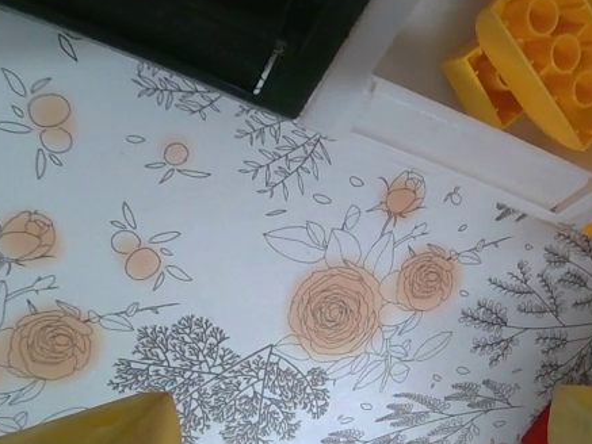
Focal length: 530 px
Could you tell me how far apart the point at <362, 307> and the point at <178, 237> really are?
(a) 0.080m
(b) 0.162m
(c) 0.114m

(a) 0.080m

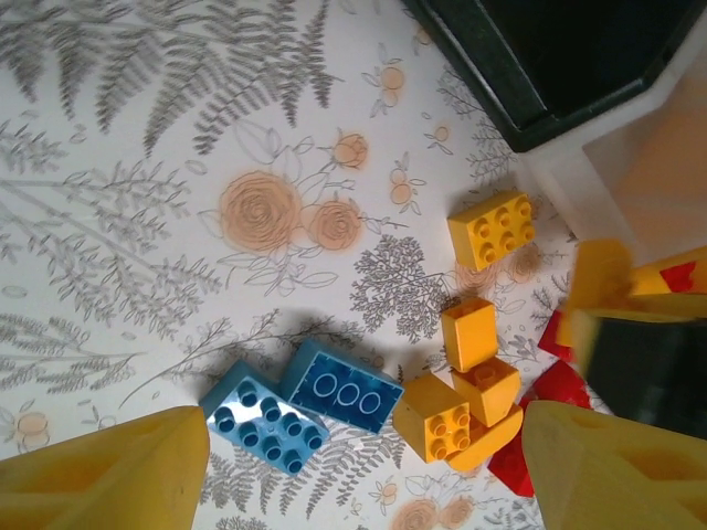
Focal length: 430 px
Could you tell me how far apart the point at <208, 103> and the point at <518, 175> really are?
(a) 0.194m
(b) 0.105m

(a) 0.194m

